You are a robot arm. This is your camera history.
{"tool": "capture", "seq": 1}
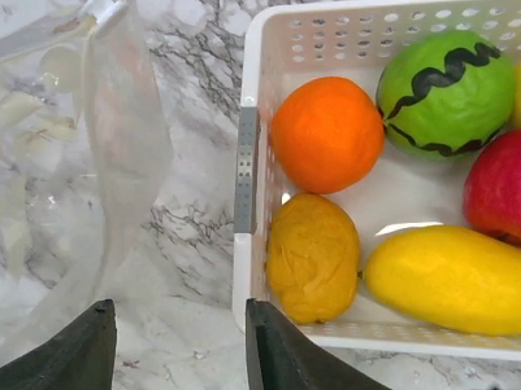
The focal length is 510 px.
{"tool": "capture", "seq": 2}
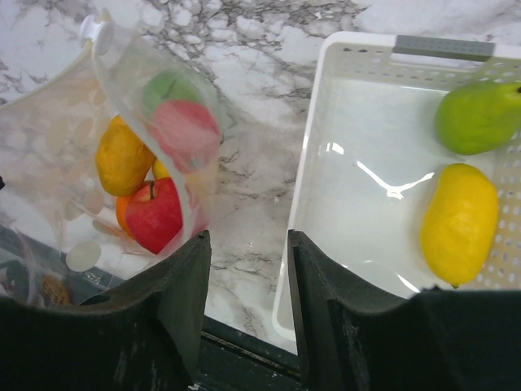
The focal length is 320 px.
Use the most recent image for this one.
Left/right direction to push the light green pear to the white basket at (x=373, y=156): left.
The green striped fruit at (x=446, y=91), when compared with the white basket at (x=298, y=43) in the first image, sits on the right.
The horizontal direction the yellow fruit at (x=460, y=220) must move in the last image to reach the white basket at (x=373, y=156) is left.
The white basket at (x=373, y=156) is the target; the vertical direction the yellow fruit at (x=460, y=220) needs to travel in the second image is up.
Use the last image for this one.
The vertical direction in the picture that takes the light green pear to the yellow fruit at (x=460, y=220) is down.
